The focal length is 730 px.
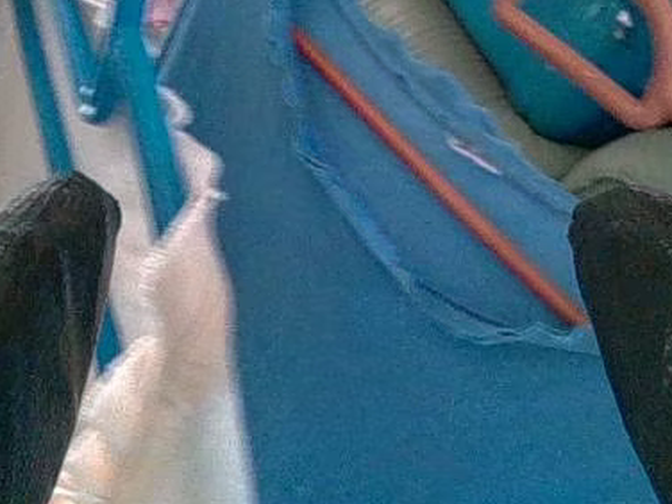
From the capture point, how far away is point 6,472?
7.1cm

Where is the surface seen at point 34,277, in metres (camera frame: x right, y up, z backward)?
(-0.031, -0.003, -0.073)

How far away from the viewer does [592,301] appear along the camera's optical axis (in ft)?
0.333

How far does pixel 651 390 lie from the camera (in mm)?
87

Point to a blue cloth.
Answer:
[390,390]

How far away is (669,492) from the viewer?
87 millimetres

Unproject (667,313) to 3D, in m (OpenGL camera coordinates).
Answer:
(0.036, -0.007, -0.083)

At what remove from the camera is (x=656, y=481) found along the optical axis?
8.9 cm

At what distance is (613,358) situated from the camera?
0.317ft

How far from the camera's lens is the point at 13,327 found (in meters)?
0.068

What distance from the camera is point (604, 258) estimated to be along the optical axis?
9.6 centimetres

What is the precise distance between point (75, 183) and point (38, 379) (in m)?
0.030
